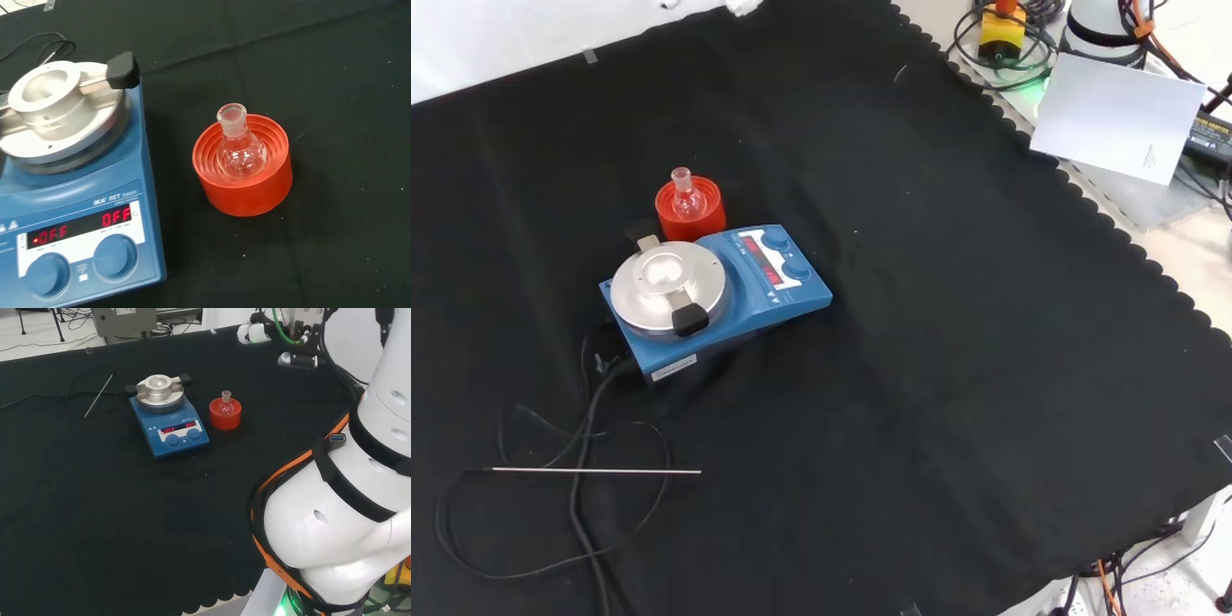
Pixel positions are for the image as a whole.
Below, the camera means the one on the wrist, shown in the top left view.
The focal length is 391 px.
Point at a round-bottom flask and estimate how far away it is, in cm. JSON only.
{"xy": [241, 145], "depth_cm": 36.5}
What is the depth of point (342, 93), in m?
0.463
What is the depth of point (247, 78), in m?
0.520
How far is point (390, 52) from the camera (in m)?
0.490
